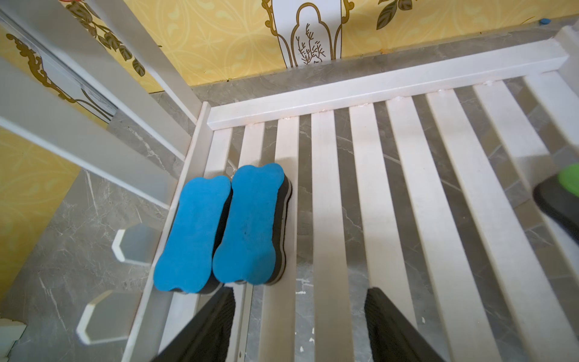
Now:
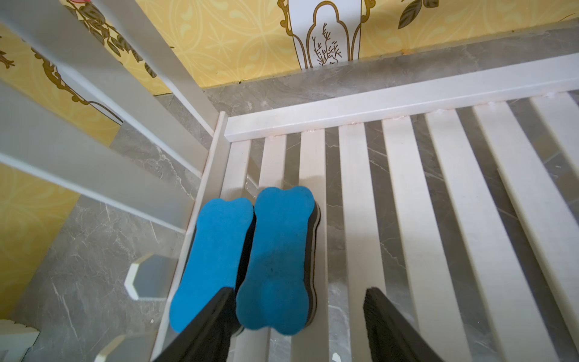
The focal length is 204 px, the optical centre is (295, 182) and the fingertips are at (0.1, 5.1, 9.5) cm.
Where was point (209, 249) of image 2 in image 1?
[190, 219]
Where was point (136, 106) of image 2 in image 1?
[127, 95]
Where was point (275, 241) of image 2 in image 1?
[248, 209]
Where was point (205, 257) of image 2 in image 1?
[187, 226]
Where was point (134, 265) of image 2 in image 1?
[120, 231]
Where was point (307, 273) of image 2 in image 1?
[277, 235]
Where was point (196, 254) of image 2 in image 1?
[178, 224]
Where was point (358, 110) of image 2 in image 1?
[328, 98]
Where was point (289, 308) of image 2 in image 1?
[259, 262]
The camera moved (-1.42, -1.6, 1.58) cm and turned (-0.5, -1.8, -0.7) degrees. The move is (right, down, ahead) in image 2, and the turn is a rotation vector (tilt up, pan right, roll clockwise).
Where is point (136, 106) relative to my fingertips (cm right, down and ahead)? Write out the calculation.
Match in image 1: (127, 95)
Lens distortion: small, but non-square pixels can throw off triangulation
Depth ≈ 11.1 cm
Right of the camera ≈ -8.7 cm
Down from the camera ≈ -3.9 cm
From the fingertips = (right, down, depth) - fingertips = (-8.7, -3.9, 11.1) - (0.1, 5.1, 9.5) = (-8.8, -9.0, 1.6) cm
Between the fingers? no
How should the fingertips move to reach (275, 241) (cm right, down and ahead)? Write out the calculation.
Match in image 1: (248, 209)
Lens distortion: small, but non-square pixels can throw off triangulation
Depth ≈ 11.4 cm
Right of the camera ≈ -1.1 cm
Down from the camera ≈ 3.1 cm
From the fingertips = (right, down, depth) - fingertips = (-1.1, 3.1, 11.4) - (0.1, 5.1, 9.5) = (-1.2, -2.0, 1.9) cm
Between the fingers? no
